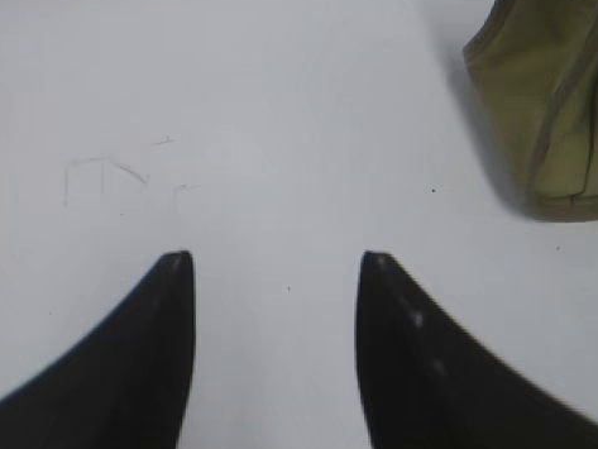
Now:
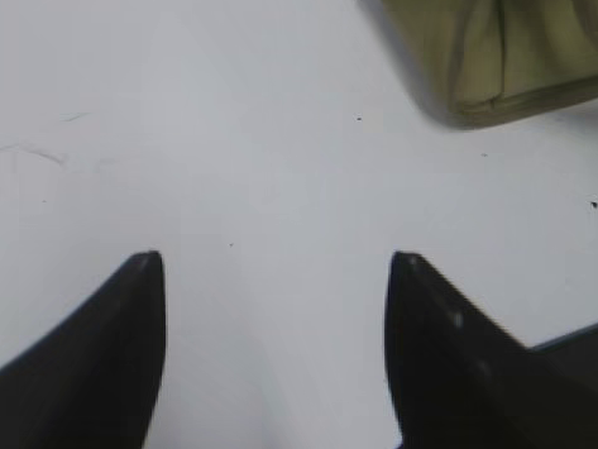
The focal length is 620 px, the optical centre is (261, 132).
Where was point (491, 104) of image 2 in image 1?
[570, 200]
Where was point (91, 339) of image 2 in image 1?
on the gripper
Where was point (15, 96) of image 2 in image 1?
[117, 116]
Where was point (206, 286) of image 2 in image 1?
[262, 323]
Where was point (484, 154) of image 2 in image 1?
[557, 249]
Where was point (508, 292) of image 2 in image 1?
[564, 392]
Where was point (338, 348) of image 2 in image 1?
hidden
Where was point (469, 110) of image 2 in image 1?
[547, 203]
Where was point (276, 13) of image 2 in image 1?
[367, 79]
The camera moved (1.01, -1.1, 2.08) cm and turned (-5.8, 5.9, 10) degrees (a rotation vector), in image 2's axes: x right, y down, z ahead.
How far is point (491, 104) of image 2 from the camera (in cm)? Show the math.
Match in image 1: (570, 200)
Lens distortion: small
Without the rotation = (570, 200) rotated by (5.8, -5.9, -10) degrees = (495, 89)
Disparity in y = 89 − 104 = -15 px
Pixels from centre = 89 − 132 = -43 px
Depth = (focal length × move down − pixels from centre × move ahead) / disparity = (620 × (-1.1) − (-43) × 2.08) / (-15) = (-682 − (-89.44)) / (-15) = -592.56 / (-15) = 39.5 cm
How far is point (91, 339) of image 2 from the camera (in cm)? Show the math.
Match in image 1: it moves with the camera, so can't triangulate
Estimated depth ≈ 8.5 cm
